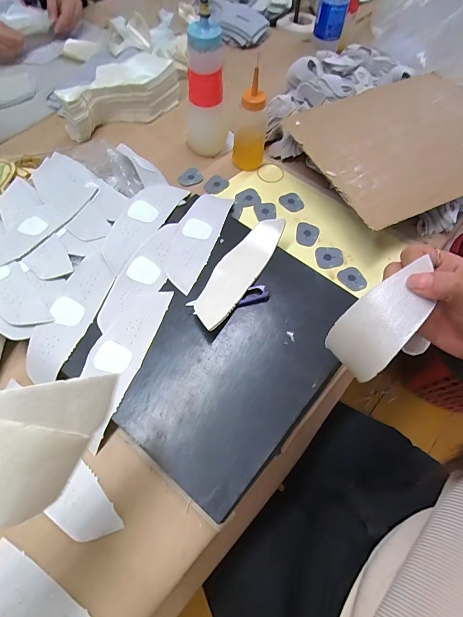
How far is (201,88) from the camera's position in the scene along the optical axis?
50.1 centimetres

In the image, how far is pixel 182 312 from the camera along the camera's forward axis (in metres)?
0.424

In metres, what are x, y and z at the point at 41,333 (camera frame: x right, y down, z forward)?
(-0.218, 0.029, 0.400)

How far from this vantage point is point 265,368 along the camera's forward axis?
15.51 inches

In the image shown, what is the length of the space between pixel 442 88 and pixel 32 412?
73.7cm

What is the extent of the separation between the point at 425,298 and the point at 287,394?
0.175 m

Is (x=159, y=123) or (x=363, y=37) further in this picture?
(x=363, y=37)

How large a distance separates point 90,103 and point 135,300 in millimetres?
371

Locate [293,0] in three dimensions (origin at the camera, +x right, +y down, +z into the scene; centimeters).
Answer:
(14.9, -74.4, 84.2)

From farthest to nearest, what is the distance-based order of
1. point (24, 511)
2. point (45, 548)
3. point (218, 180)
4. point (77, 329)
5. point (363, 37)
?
1. point (363, 37)
2. point (218, 180)
3. point (77, 329)
4. point (45, 548)
5. point (24, 511)

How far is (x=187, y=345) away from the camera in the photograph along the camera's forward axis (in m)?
0.405

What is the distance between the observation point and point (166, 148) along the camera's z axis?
0.611 metres

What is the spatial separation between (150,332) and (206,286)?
0.287 ft

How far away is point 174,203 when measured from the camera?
0.512 metres

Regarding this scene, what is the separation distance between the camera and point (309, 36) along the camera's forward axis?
0.786 meters

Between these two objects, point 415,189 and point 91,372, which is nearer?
point 91,372

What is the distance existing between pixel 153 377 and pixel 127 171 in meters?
0.306

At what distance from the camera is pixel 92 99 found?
566mm

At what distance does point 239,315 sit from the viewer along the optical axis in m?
0.425

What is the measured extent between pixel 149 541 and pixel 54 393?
207 millimetres

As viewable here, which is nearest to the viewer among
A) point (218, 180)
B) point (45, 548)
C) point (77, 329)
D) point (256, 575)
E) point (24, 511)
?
point (24, 511)

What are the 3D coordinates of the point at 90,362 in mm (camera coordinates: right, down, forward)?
(-158, 60, 390)

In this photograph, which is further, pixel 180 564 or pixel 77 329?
pixel 77 329
